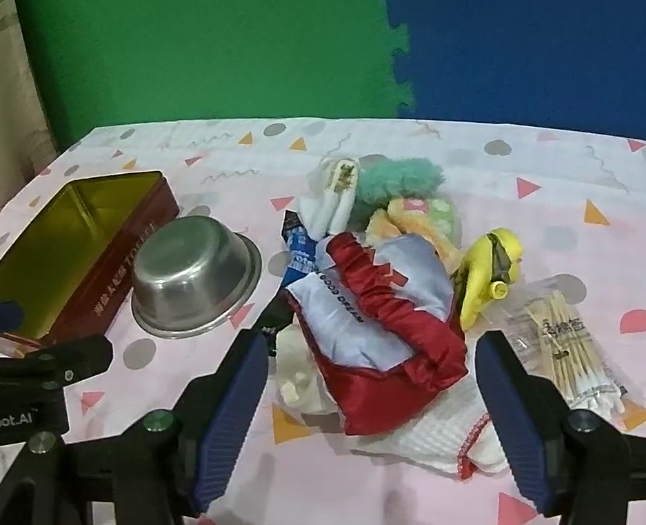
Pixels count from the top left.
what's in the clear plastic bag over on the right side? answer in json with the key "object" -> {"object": "cotton swabs"}
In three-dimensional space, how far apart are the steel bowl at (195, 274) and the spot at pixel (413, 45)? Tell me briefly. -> It's about 359mm.
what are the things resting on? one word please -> tablecloth
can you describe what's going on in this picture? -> a two-fingered gripper is reaching toward a pile of soft things, with a red and silvery-grey fabric item on top and fluffy or knitted bits around it. to the left there's an upside-down metal bowl and a box with a shiny gold inside, and to the right a yellow and black toy and a clear bag of cotton swabs. it's all on a pale cloth with a colourful shape print, with green and blue panels behind.
